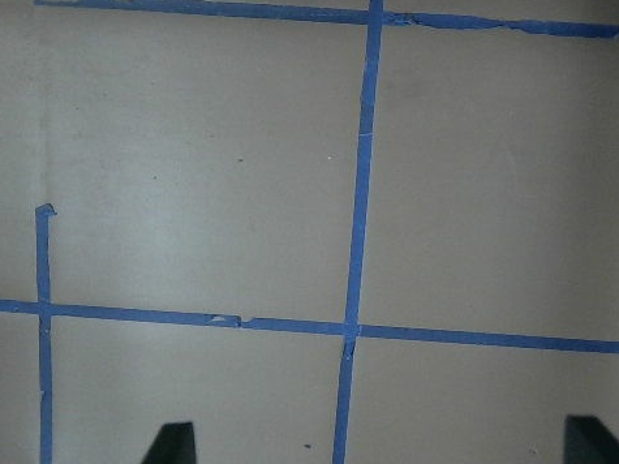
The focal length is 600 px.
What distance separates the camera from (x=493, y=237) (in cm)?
46.3

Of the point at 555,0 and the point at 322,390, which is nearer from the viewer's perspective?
the point at 555,0

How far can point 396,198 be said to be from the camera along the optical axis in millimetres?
460

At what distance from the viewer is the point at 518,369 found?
485 millimetres

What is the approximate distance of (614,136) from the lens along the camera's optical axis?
17.37 inches

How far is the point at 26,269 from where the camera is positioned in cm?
48.9

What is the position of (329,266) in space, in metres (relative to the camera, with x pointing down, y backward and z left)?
(0.027, -0.475, -0.015)

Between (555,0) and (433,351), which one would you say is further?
(433,351)

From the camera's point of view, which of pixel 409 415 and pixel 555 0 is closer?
pixel 555 0

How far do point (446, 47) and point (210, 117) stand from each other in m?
0.18

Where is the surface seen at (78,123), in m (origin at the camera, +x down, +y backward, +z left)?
(-0.083, -0.461, 0.174)

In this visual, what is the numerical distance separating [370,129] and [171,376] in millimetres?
257

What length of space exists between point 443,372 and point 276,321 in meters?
0.14

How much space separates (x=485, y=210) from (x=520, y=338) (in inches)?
4.29

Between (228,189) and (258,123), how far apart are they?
0.06 metres

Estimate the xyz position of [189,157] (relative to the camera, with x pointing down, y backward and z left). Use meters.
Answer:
(-0.057, -0.462, 0.091)

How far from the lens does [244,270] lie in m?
0.48

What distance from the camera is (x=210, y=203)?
0.47 m

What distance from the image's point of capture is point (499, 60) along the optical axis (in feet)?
1.42

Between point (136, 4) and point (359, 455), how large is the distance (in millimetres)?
397

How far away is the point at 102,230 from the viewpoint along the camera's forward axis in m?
0.48
